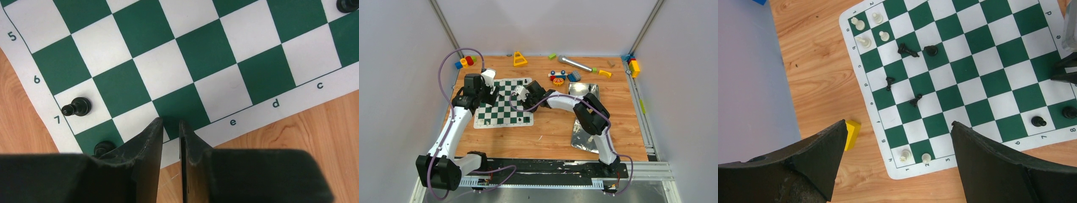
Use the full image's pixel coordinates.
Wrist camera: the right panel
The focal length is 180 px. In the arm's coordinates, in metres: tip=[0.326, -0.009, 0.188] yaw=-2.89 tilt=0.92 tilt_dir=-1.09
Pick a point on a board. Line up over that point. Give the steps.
Board: pixel (972, 84)
Spot straight below the gripper: (928, 113)
Error right in the picture: about 0.070 m
Error up in the picture: about 0.048 m
Picture right, in the arm's axes = (cos(yaw), sin(yaw)) = (cos(-2.89), sin(-2.89)) = (-0.969, -0.249)
Picture up, in the arm's axes = (-sin(yaw), cos(yaw)) = (0.249, -0.969)
Move = error right * picture right + error up * picture up = 0.070 * (-0.969, -0.249) + 0.048 * (0.249, -0.969) = (-0.056, -0.064) m
Goal = tip + move = (0.326, -0.009) + (-0.056, -0.064) = (0.270, -0.073) m
Length of the move = sqrt((-0.056)^2 + (-0.064)^2) = 0.085 m
Lined up to begin with (within 0.02 m)? 0.085 >= 0.02, so no
